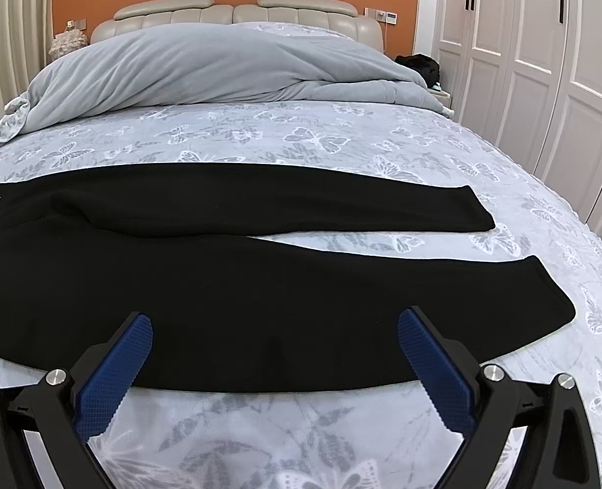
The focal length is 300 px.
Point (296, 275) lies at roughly 30cm from the camera.
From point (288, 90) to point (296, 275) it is 78cm.
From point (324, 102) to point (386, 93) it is 27cm.
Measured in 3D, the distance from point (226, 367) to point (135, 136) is 61cm.
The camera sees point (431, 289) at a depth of 29cm.
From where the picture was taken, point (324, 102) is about 92cm away.
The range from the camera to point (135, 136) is 60cm.
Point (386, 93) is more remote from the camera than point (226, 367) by 77cm.
